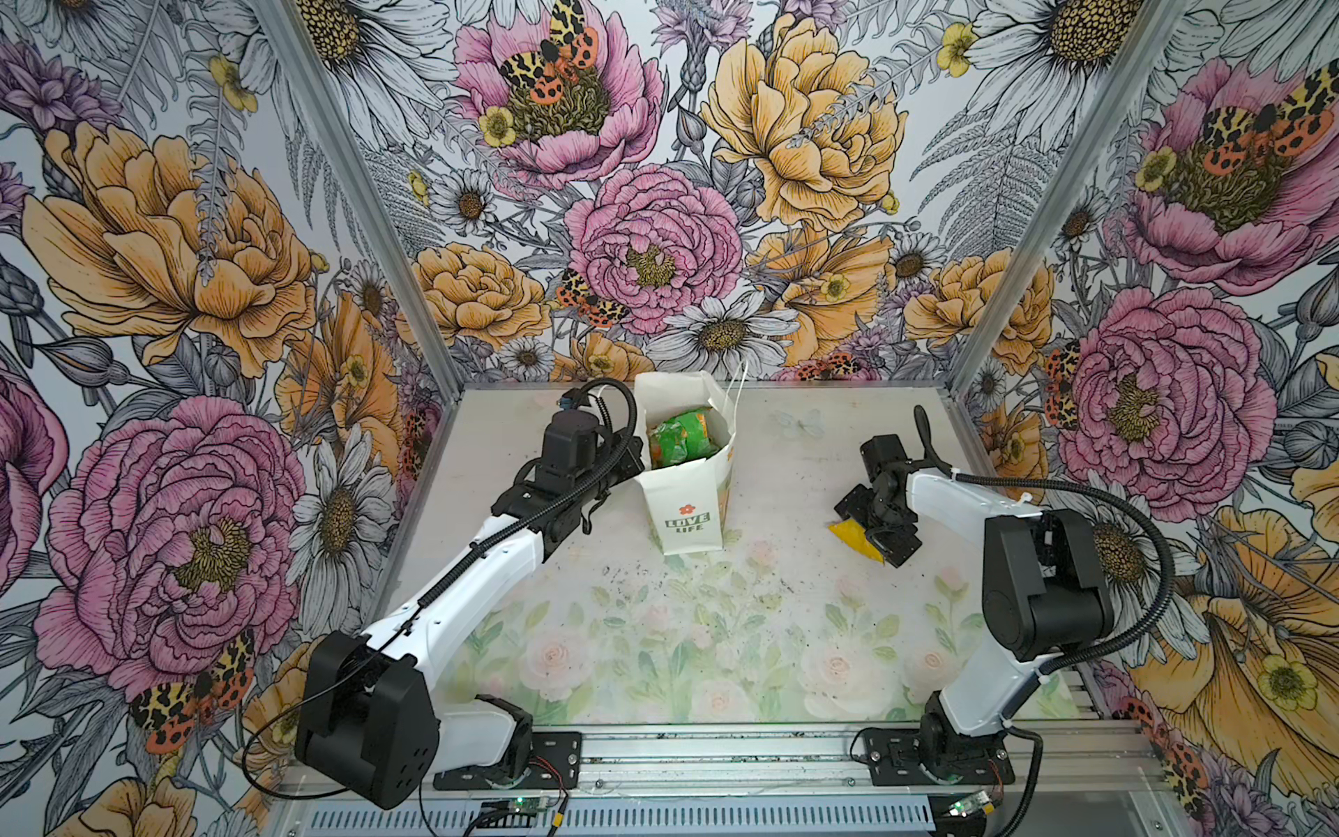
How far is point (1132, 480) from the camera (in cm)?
79.9
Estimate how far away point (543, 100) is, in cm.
82.4
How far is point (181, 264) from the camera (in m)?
0.59
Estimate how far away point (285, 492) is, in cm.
75.0
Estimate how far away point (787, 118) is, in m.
0.85
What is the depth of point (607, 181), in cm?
91.7
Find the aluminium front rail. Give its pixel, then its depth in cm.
(777, 762), 76.9 cm
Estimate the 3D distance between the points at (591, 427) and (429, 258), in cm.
64.7
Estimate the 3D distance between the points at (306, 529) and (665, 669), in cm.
58.5
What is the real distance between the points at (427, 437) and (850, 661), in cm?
97.3
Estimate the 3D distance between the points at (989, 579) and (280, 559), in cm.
89.6
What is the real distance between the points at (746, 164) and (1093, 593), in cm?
77.9
